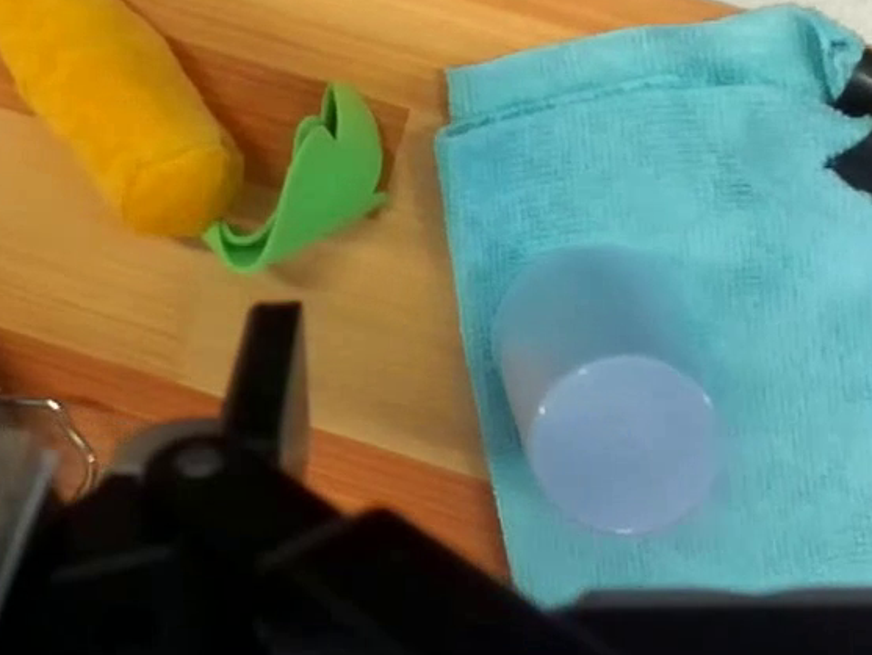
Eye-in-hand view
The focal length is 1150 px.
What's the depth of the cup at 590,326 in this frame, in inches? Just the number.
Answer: 9.6
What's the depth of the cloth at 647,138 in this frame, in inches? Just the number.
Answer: 11.1
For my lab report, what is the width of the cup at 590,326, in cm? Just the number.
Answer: 3.9
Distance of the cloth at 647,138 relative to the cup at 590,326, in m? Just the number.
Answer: 0.061
